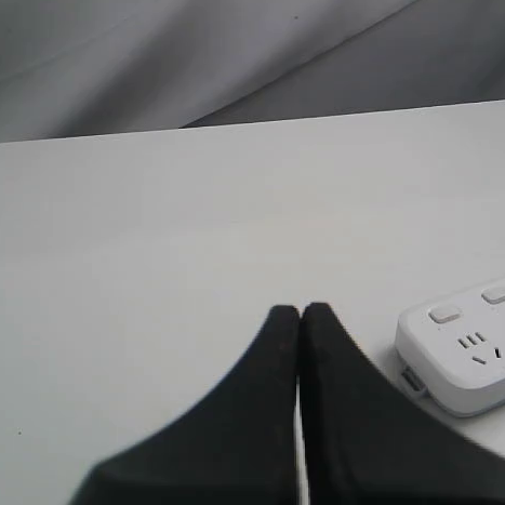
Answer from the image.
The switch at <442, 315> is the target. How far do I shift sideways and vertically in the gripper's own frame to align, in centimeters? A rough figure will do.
9 to the right and 9 down
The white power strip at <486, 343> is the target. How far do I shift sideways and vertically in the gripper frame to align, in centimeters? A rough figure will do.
11 to the right and 10 down
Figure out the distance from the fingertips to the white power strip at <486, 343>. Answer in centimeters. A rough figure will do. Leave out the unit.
22
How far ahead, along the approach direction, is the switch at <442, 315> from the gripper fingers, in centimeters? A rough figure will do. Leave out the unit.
18
